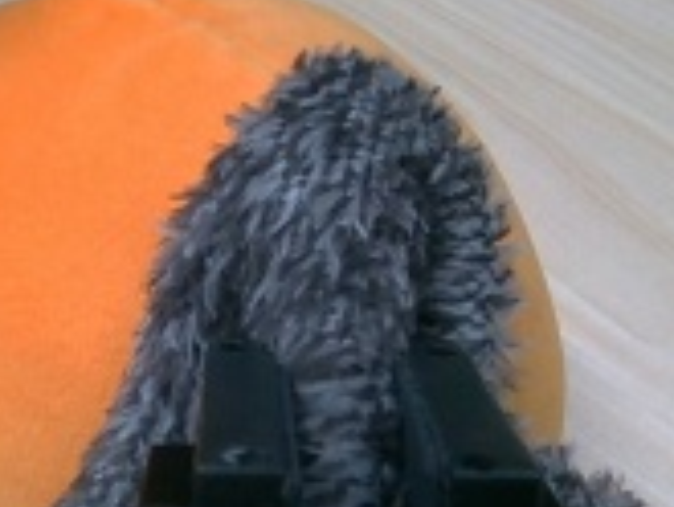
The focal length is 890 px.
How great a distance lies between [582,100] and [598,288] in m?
0.070

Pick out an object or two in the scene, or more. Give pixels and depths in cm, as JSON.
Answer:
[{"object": "grey fuzzy cloth", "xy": [337, 231], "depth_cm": 9.8}, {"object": "orange plush ball", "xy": [10, 231], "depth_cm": 13.1}]

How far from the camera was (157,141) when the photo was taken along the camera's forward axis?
118 millimetres

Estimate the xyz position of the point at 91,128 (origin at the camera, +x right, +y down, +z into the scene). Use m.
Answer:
(-0.034, -0.017, 0.122)

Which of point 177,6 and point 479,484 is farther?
point 177,6

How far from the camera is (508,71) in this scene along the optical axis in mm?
282

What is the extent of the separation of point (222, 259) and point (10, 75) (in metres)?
0.055

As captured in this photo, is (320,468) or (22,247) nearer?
(320,468)

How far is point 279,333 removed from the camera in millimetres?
94

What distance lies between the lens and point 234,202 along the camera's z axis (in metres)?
0.104

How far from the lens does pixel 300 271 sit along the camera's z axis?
97 mm

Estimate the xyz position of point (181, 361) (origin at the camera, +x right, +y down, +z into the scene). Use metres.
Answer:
(-0.017, 0.012, 0.098)

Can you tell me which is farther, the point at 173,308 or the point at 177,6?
the point at 177,6

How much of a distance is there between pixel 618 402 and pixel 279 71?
4.79 inches

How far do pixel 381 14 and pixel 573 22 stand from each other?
0.198 feet

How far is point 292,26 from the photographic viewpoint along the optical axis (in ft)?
0.466

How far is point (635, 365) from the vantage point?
211 mm

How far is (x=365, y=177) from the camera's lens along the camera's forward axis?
10.5 centimetres
